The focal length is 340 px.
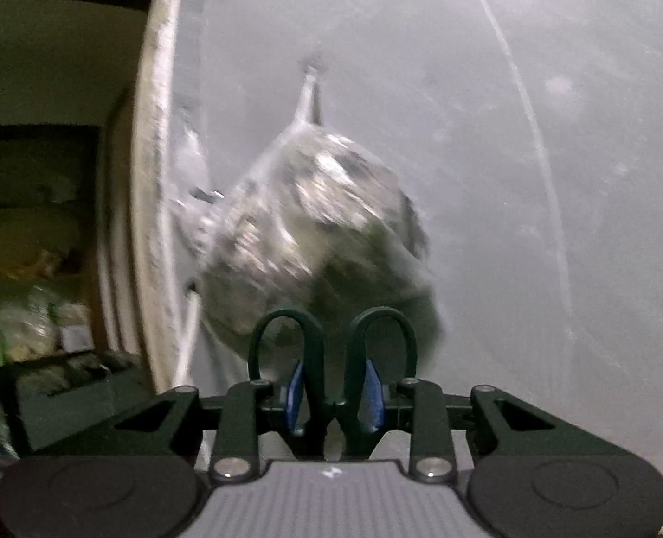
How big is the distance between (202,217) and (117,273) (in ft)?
3.811

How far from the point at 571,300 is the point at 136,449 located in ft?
1.104

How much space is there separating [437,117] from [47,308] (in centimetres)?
177.8

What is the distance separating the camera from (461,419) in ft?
0.279

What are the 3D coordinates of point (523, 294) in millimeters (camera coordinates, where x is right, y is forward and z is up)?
(186, 297, -23)

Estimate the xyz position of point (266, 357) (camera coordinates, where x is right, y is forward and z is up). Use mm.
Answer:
(-76, 387, -103)

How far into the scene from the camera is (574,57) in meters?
0.230

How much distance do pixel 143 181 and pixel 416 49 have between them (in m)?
0.544

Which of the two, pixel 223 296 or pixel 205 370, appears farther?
pixel 205 370

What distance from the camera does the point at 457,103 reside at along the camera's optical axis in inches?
12.81

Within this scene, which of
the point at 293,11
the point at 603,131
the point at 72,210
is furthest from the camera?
the point at 72,210

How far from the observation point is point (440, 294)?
359mm

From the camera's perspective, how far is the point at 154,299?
1.945ft

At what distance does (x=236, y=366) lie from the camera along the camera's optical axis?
622mm

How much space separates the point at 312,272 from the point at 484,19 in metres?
0.346

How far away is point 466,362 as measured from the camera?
13.36 inches

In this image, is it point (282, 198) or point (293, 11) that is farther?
point (293, 11)

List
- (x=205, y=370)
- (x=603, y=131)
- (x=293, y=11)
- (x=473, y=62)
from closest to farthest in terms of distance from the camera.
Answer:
(x=603, y=131), (x=473, y=62), (x=293, y=11), (x=205, y=370)

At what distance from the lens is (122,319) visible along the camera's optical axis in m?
1.385

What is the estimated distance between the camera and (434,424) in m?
0.071

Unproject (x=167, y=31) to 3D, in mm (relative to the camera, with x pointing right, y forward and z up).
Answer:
(-395, 618, 581)

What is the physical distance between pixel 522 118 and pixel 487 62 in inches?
3.07

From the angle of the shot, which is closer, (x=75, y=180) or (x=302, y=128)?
(x=302, y=128)
